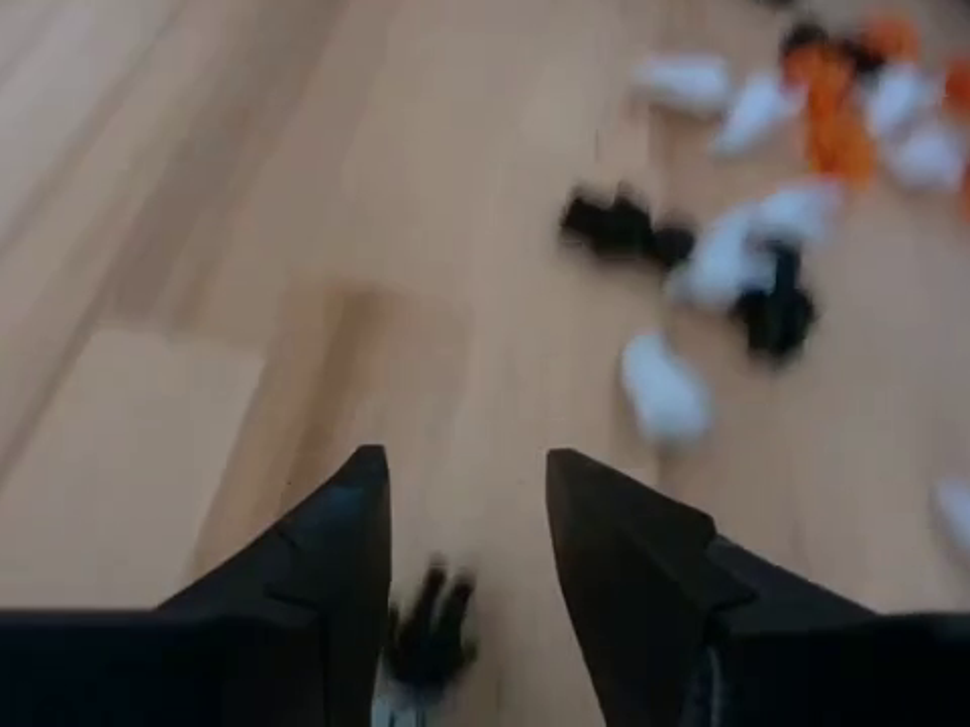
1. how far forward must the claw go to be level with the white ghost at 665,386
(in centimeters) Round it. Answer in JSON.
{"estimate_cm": 4}
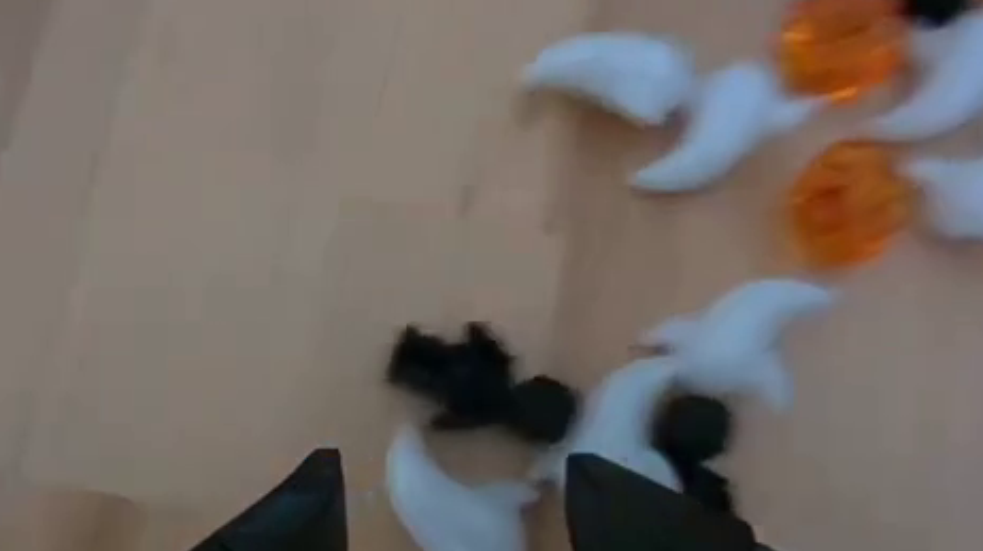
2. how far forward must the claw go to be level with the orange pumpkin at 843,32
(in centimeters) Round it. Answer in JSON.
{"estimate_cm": 6}
